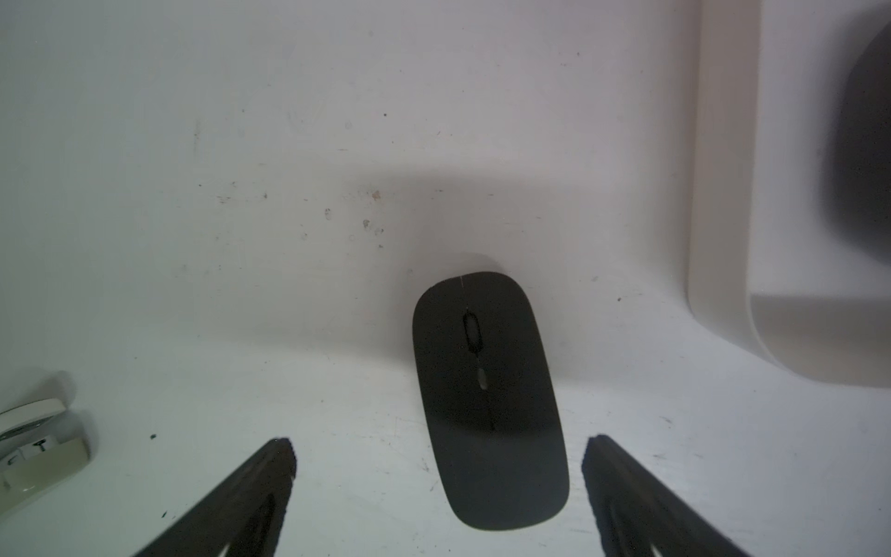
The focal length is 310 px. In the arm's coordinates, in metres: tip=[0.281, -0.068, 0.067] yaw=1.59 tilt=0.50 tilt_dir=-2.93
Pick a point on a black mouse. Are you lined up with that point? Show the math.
Black mouse: pixel (484, 378)
Where the gripper would land: (451, 399)
Error right in the image: about 0.014 m
Error up in the image: about 0.009 m
Image right, in the arm's axes = (cos(yaw), sin(yaw)) = (cos(1.59), sin(1.59)) = (-0.019, 1.000)
Image up, in the arm's axes = (-sin(yaw), cos(yaw)) = (-1.000, -0.019)
Move = error right * image right + error up * image up = 0.014 * (-0.019, 1.000) + 0.009 * (-1.000, -0.019) = (-0.009, 0.014) m
Target = tip + move = (0.281, -0.068) + (-0.009, 0.014) = (0.272, -0.054) m
Length of the move = sqrt((-0.009)^2 + 0.014^2) = 0.017 m
Lined up (within 0.02 m)? 0.017 < 0.02, so yes
